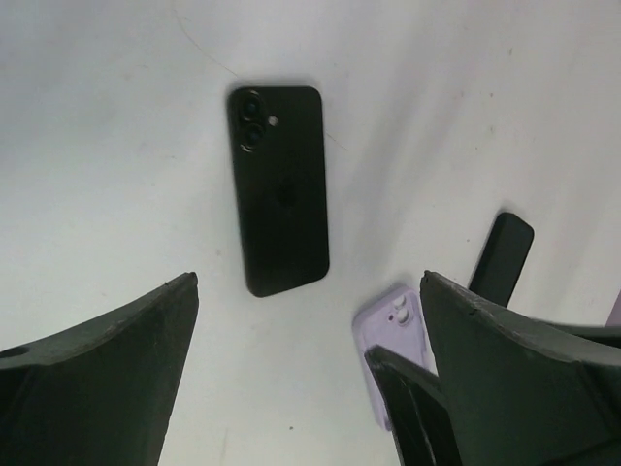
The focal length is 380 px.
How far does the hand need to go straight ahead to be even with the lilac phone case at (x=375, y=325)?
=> 0.077 metres
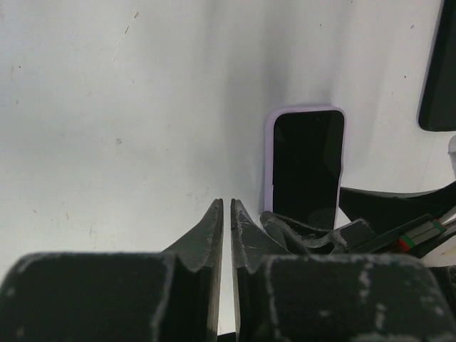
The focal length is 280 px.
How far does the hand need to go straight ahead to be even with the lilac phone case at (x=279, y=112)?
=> 0.103 metres
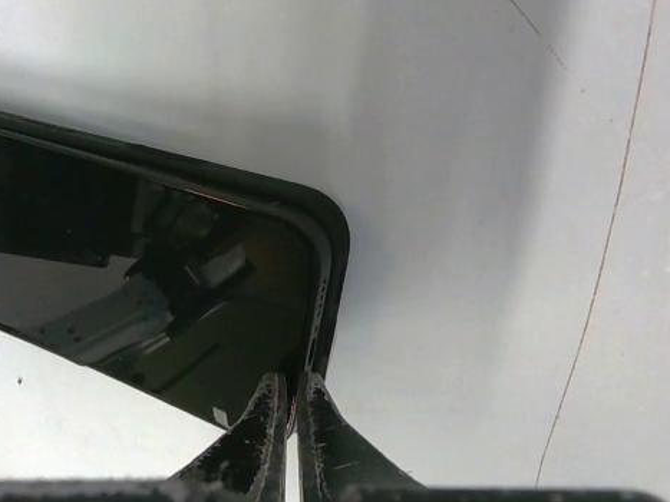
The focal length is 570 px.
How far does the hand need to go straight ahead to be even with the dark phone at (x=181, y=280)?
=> 0.036 metres
